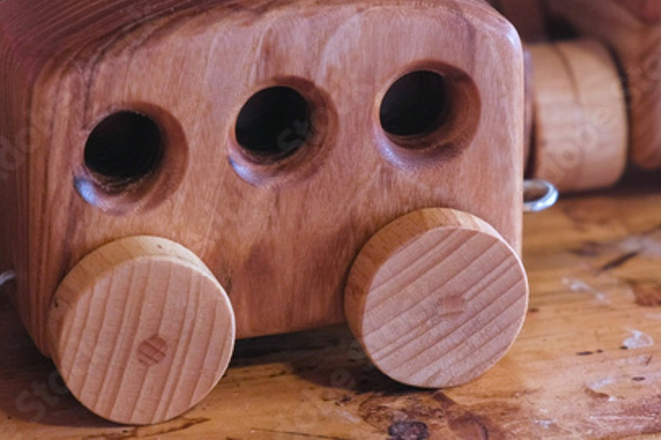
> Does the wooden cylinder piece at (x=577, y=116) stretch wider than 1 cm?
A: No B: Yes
B
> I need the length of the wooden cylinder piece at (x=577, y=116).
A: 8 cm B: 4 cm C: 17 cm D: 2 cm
B
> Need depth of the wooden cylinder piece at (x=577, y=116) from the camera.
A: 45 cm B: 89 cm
A
